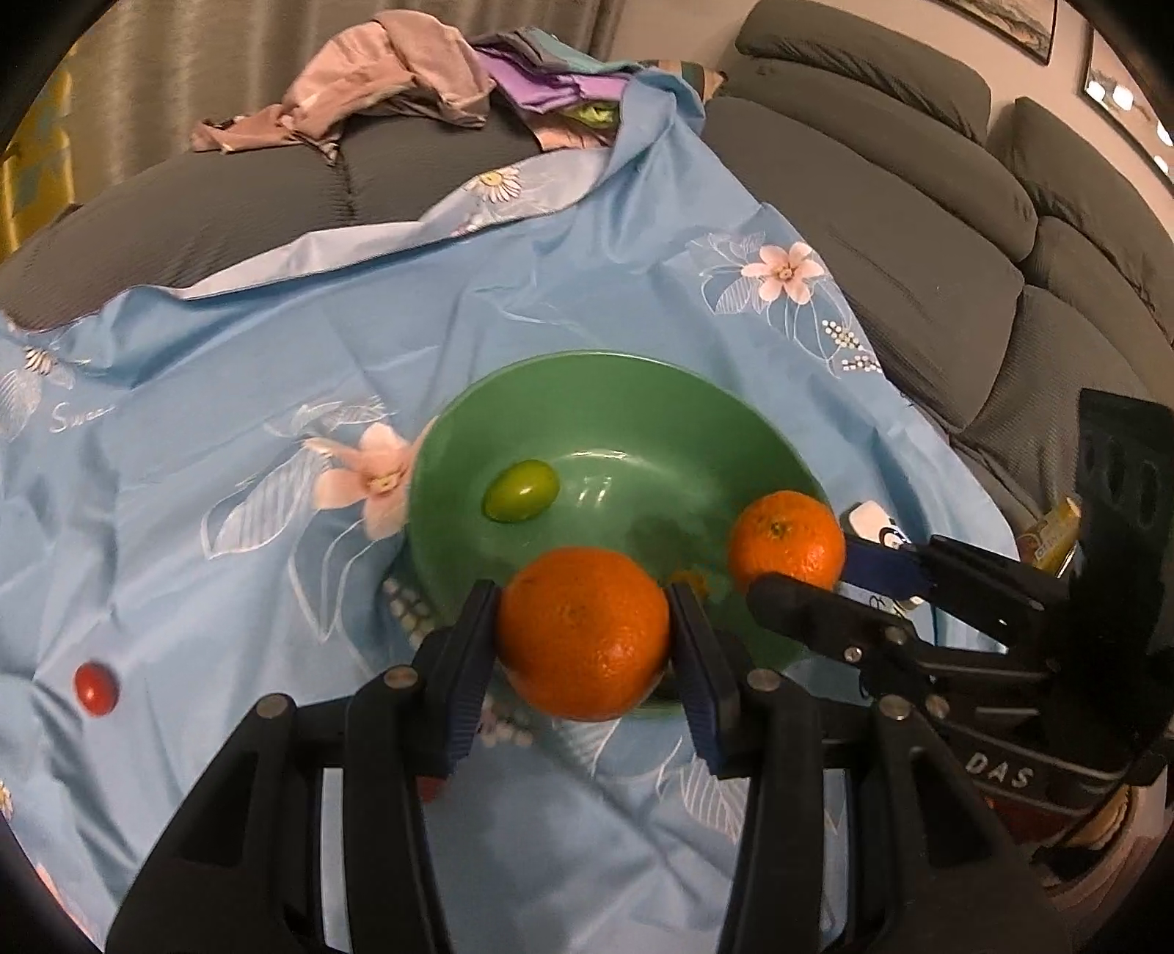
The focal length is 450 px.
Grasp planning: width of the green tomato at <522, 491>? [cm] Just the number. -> 4.6
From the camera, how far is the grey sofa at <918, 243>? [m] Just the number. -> 0.499
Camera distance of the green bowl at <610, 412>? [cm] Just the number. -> 28.7
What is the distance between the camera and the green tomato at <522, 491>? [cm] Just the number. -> 25.4
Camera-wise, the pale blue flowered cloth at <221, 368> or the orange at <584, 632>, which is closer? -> orange
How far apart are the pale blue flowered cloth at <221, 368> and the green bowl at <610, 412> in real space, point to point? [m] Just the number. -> 0.362
